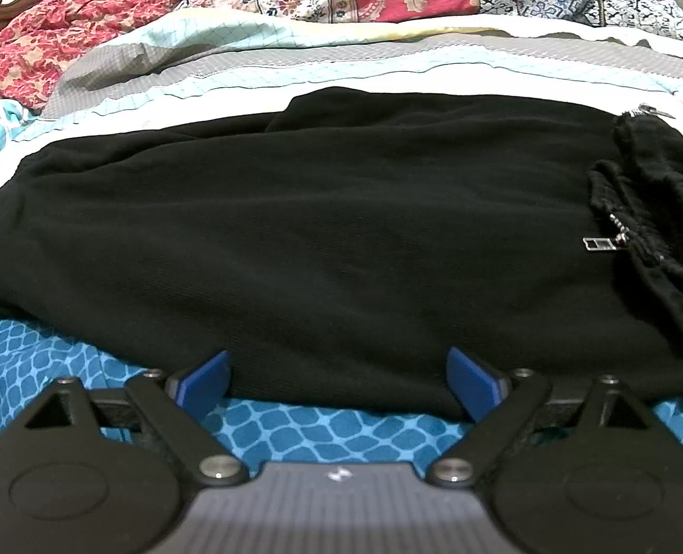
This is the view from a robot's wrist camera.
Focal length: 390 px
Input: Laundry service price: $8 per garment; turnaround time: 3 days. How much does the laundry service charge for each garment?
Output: The laundry service charges $8 per garment.
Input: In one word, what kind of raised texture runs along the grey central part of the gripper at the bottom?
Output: Ridges
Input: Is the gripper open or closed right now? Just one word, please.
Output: Open
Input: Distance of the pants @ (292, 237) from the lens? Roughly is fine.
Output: Close to 18 cm.
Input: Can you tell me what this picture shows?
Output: A gripper with blue pads is in front of a dark garment with metal zippers, laid over colourful fabrics.
